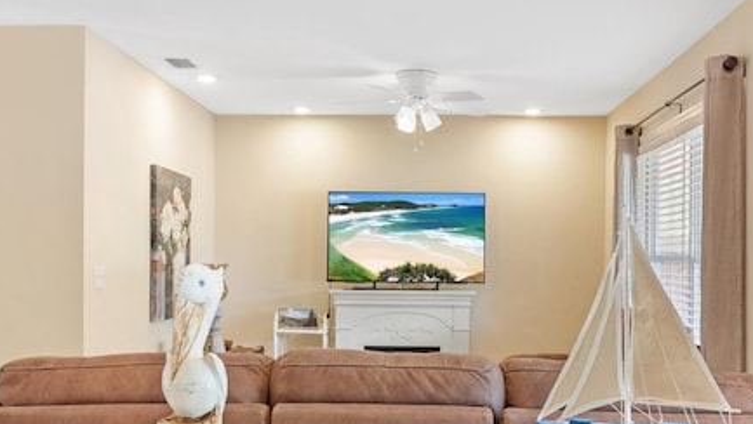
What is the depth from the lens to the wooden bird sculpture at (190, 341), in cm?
157.6
